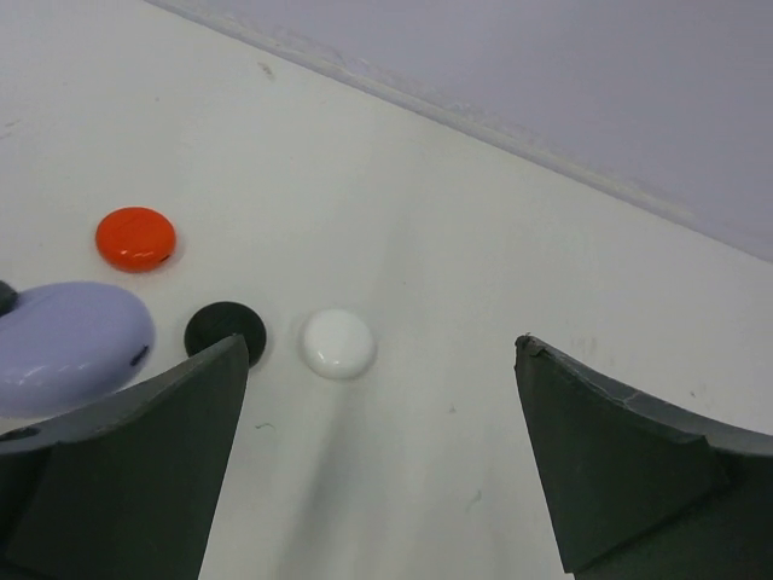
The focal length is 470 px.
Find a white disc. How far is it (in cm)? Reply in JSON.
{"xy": [336, 341], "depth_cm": 30.4}
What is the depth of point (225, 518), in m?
0.245
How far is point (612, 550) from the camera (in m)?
0.087
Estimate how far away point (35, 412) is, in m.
0.119
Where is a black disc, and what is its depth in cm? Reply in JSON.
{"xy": [219, 320], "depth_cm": 28.9}
